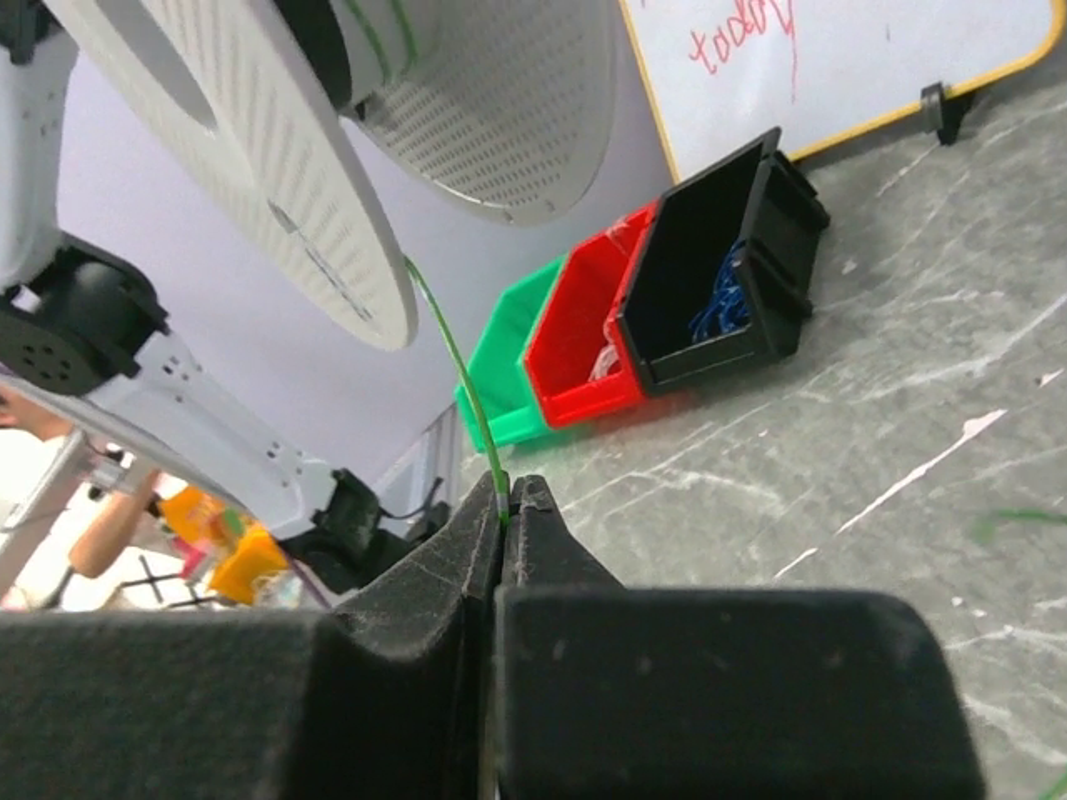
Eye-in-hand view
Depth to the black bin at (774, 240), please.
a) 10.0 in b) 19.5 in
b) 19.5 in
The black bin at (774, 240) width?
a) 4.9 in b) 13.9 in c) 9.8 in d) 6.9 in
d) 6.9 in
